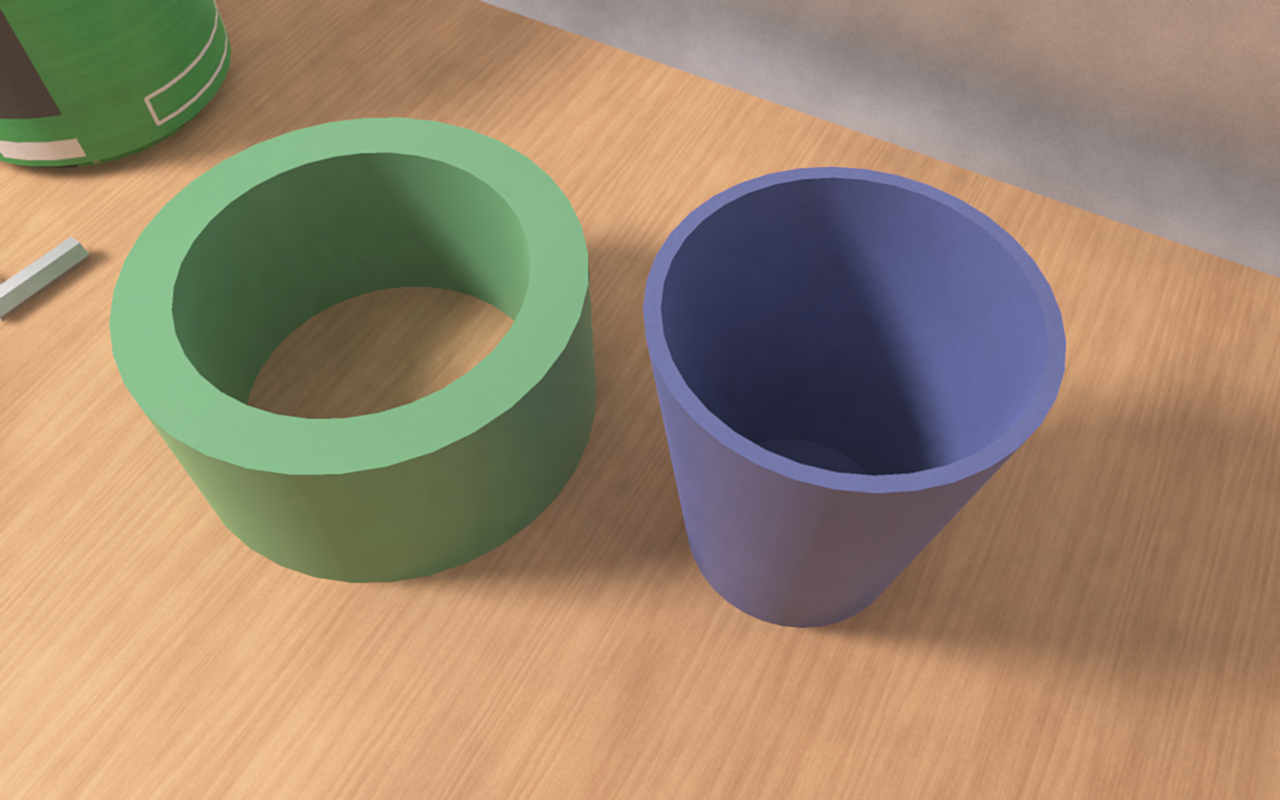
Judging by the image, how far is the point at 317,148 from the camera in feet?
0.789

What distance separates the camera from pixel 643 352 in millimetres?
266

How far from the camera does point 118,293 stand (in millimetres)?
215

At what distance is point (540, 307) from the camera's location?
0.213m

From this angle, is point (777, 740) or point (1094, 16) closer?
point (777, 740)

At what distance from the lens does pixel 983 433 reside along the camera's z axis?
18.7 centimetres

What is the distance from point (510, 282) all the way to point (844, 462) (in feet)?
0.311

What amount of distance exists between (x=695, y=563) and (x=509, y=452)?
0.053 meters

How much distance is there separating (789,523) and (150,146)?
0.804 ft

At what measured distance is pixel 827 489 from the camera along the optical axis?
0.502 feet

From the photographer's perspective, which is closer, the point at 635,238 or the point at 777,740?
the point at 777,740

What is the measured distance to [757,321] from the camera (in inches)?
8.44

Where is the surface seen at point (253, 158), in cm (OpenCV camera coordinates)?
(-9.1, -5.7, 23.8)

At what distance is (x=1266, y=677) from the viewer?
217 millimetres

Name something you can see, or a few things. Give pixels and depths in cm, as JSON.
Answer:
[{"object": "cup", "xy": [840, 379], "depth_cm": 22.8}]

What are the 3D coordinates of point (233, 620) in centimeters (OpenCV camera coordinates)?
(-9.0, 4.9, 22.4)

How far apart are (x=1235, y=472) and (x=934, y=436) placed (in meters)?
0.090

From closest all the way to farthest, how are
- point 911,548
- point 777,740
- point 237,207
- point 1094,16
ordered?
1. point 911,548
2. point 777,740
3. point 237,207
4. point 1094,16
